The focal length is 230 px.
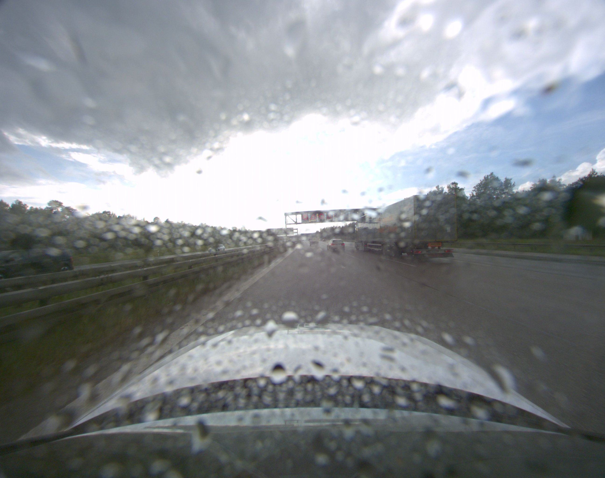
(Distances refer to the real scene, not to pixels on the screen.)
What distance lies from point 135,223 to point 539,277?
83.2 m

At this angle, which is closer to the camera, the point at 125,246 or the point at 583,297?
the point at 583,297

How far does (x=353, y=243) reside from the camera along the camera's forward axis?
83.2ft

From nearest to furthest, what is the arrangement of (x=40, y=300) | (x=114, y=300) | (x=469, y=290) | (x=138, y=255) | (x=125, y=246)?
(x=40, y=300) → (x=114, y=300) → (x=469, y=290) → (x=138, y=255) → (x=125, y=246)

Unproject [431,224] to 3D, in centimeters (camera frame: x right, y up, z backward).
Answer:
(681, 72, -1236)

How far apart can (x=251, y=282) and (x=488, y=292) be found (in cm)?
714

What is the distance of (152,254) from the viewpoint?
5182cm

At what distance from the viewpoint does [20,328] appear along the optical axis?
109 inches

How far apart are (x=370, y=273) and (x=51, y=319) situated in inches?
356

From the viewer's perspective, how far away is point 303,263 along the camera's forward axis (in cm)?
1373

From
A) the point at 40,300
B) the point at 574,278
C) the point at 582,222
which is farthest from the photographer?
the point at 582,222

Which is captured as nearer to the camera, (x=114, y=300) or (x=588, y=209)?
(x=114, y=300)

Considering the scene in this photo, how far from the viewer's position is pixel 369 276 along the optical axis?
863 centimetres

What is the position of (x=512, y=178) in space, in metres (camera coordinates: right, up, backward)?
(36.54, 10.43, -40.19)

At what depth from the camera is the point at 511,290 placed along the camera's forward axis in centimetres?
618

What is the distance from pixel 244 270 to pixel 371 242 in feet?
52.2

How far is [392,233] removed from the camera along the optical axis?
55.9 ft

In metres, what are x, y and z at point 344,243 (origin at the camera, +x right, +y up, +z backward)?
(4.25, -0.61, -25.56)

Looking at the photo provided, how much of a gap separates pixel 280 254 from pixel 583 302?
1974 centimetres

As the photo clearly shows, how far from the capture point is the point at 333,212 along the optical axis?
5345 cm

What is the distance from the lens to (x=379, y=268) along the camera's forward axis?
11.2m

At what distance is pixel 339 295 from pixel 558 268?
10.8 meters

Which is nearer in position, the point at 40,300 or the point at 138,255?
the point at 40,300
